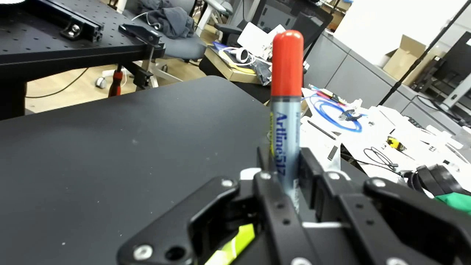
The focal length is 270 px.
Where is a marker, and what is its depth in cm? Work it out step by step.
Location: (287, 66)
Edge pixels: (270, 119), (300, 120)
Apparent span = √((300 - 270)² + (120 - 119)²) = 30 px
Actual span ≈ 1.7 cm
Depth = focal length · actual span / apparent span = 270 · 1.7 / 30 = 15.3 cm
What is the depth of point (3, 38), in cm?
40.4
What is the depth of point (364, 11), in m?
2.604
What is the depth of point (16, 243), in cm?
26.6
